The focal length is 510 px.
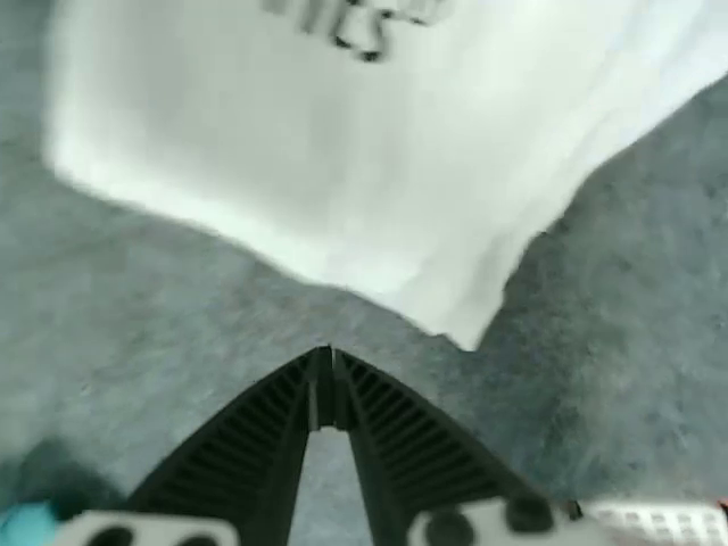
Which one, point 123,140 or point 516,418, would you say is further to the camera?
point 516,418

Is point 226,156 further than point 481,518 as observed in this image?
Yes

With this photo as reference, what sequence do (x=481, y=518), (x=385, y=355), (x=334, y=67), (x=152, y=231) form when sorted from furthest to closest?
1. (x=385, y=355)
2. (x=152, y=231)
3. (x=334, y=67)
4. (x=481, y=518)

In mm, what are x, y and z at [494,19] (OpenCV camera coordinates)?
(36, -70, 141)

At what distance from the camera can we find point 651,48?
0.145 meters

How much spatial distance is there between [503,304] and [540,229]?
0.097ft

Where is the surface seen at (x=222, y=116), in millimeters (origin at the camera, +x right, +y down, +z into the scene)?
(-41, -47, 152)

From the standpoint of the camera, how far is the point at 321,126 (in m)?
0.154

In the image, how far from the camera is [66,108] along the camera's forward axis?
15.1 cm

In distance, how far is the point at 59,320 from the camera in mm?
181

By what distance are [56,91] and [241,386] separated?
0.114 m

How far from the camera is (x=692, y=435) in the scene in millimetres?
206

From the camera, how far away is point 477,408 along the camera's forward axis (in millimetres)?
201

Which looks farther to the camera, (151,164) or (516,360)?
(516,360)

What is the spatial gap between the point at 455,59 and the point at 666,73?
62 millimetres

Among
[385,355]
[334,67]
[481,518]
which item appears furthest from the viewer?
[385,355]

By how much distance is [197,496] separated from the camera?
0.268 feet

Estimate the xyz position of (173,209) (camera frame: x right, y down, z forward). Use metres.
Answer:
(-0.060, -0.021, 0.165)

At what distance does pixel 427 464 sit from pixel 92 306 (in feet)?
0.460

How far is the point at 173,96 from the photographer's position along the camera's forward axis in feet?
0.490

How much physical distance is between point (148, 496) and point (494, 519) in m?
0.053

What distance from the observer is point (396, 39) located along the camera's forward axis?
0.143 meters

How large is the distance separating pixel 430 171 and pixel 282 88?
51mm
